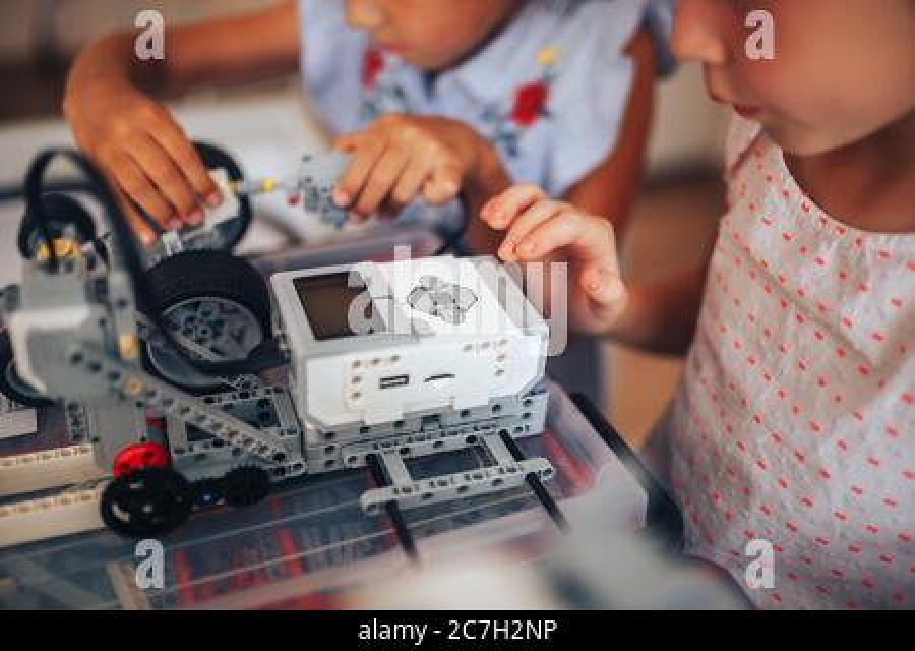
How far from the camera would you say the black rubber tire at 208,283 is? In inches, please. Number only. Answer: 23.5
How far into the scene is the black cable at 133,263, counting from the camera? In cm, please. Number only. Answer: 53.3
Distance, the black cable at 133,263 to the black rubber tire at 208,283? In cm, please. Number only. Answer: 6.5
